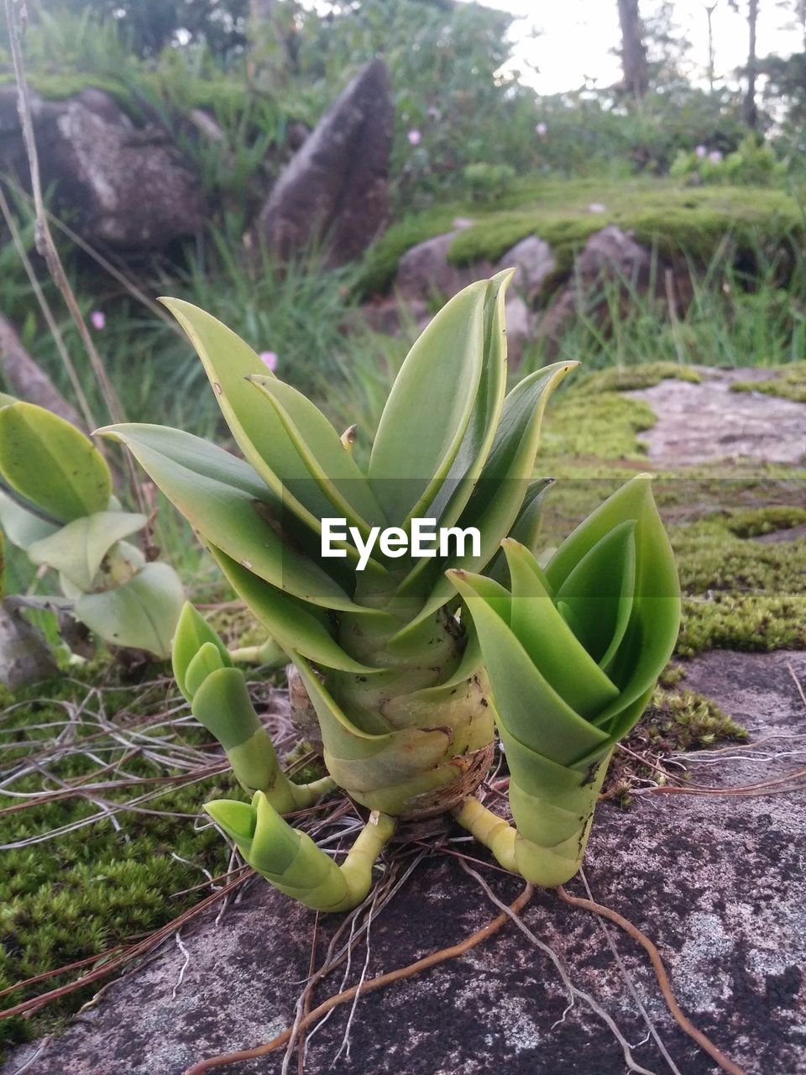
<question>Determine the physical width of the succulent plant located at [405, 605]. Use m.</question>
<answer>My estimate is 0.181 metres.</answer>
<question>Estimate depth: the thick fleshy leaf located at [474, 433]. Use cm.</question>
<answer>Approximately 40.6 centimetres.</answer>
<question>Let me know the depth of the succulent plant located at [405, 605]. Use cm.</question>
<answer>About 41.2 centimetres from the camera.</answer>
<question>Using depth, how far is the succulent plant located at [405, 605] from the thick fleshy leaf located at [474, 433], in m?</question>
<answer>I'd say 0.066 metres.</answer>
